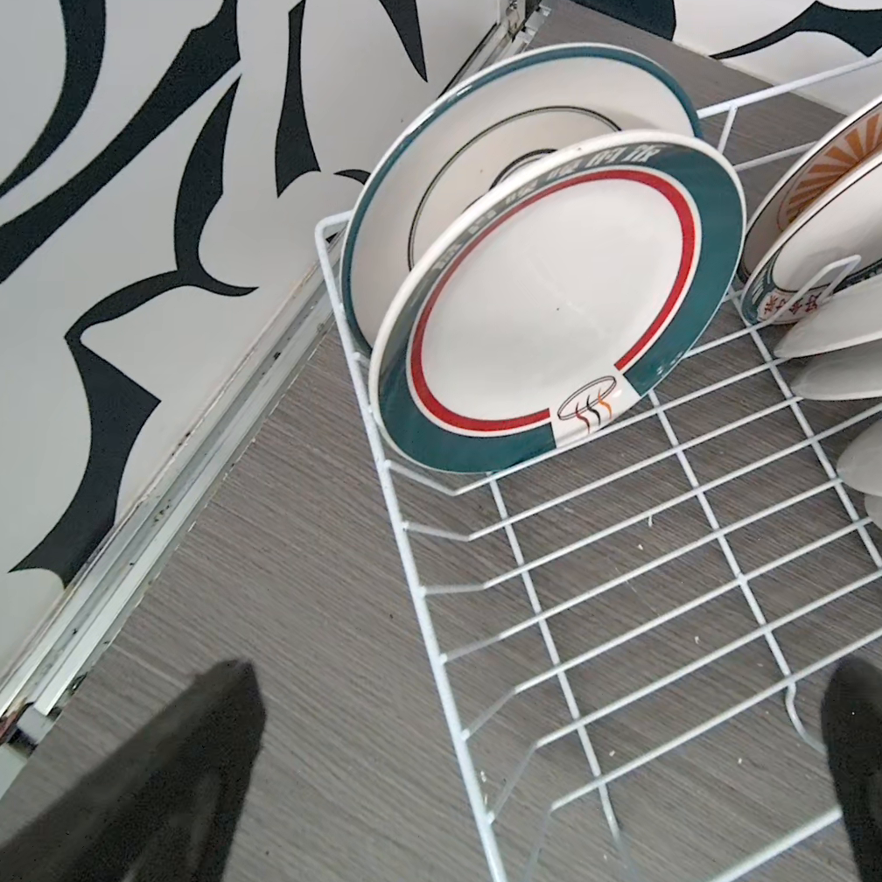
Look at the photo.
Along where the gripper points, the separation between its tips and the teal-rimmed plate near (546, 317) is 21.7 cm.
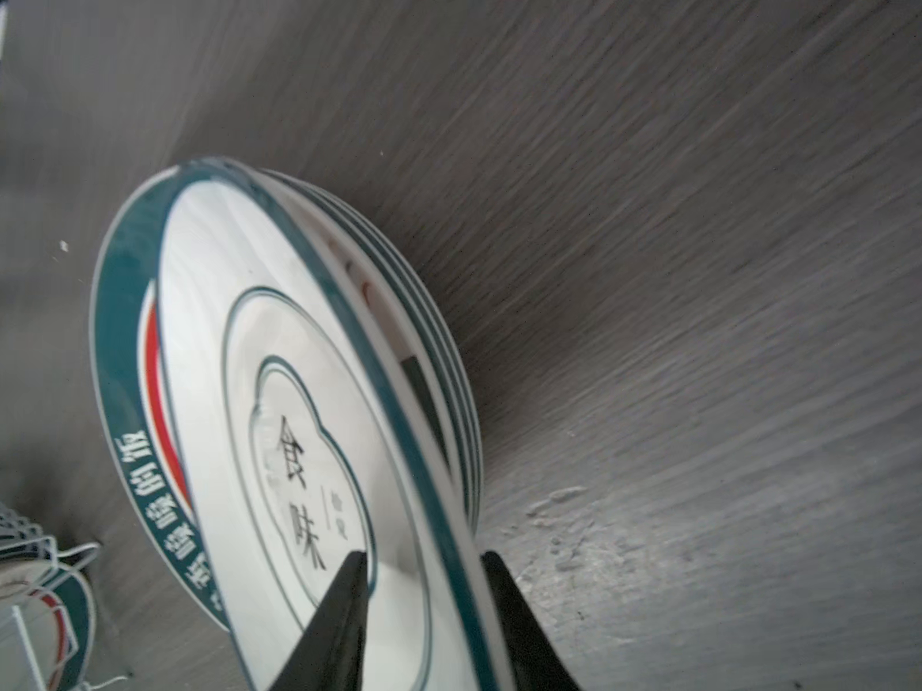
Along where the gripper points, the separation between its tips and the top plate near (267, 384) is 7.4 cm.
